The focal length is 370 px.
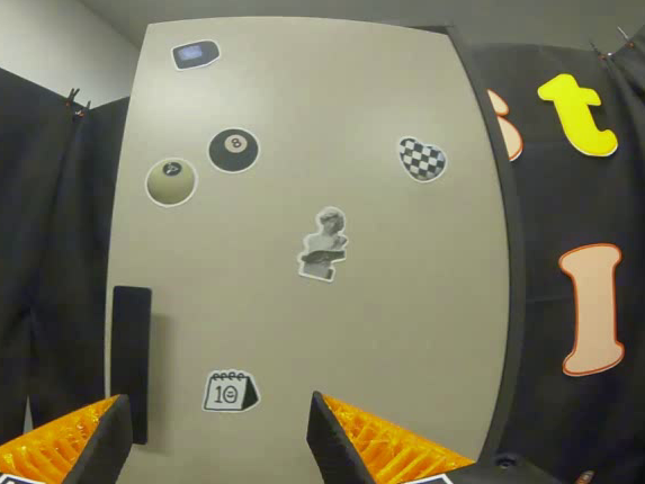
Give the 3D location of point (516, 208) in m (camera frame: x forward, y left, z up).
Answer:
(0.338, -0.200, 0.039)

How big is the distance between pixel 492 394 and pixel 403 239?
0.19 m

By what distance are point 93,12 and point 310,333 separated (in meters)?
2.54

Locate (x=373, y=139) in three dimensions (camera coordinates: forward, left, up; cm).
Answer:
(36.7, -5.6, 12.0)

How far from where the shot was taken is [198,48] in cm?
39.7

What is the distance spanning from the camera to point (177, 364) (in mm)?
325

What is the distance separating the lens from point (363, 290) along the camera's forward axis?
13.33 inches

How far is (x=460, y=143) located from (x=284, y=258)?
0.23 m

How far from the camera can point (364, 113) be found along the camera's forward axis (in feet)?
1.23

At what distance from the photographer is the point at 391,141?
0.36 m

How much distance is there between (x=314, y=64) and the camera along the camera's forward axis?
0.39 metres

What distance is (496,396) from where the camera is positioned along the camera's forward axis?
301 mm

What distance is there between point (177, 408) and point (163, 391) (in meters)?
0.03

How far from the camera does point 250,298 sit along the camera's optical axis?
1.117ft
